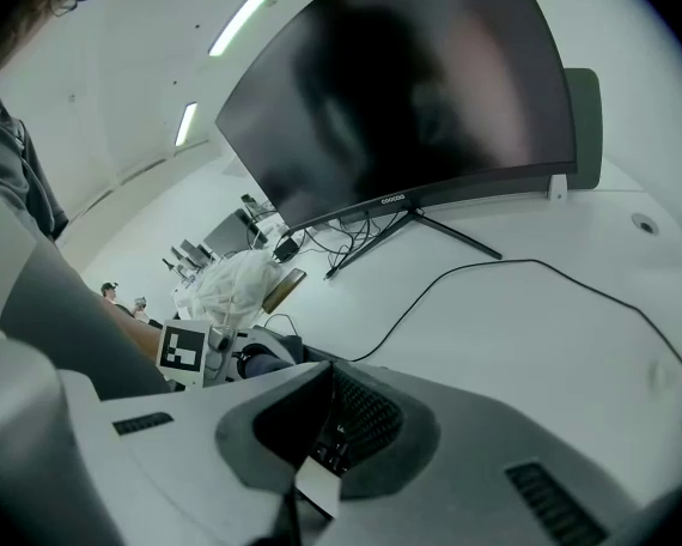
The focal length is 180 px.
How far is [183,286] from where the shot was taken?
1734mm

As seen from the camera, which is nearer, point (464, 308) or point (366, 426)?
point (366, 426)

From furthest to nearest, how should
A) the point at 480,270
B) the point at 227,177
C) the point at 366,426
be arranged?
1. the point at 227,177
2. the point at 480,270
3. the point at 366,426

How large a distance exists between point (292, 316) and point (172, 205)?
13.711 ft

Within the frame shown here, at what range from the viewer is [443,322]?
22.6 cm

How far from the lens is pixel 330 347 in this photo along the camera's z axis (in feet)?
0.967

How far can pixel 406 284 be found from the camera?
0.999ft

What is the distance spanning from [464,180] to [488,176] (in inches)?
1.45

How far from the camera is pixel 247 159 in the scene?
362 millimetres

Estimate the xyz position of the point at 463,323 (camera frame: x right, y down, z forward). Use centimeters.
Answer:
(16.2, 6.8, 20.9)

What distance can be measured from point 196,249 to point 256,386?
81.38 inches

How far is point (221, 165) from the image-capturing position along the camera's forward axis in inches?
126.66

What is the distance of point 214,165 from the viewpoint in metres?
3.122

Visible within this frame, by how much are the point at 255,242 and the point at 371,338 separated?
82.4 cm

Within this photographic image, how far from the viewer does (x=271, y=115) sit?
0.261 metres

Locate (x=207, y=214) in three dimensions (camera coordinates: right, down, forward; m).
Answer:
(-2.751, -1.196, 3.113)

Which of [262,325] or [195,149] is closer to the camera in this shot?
[262,325]

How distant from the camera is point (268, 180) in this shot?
1.271 feet

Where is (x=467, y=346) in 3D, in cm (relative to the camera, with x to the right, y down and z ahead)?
(15.5, 9.1, 18.8)

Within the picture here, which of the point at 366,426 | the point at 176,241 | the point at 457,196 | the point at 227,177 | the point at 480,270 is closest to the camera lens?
the point at 366,426

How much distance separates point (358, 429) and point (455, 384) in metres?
0.156

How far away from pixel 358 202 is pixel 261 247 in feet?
2.379

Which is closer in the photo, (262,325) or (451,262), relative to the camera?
(451,262)
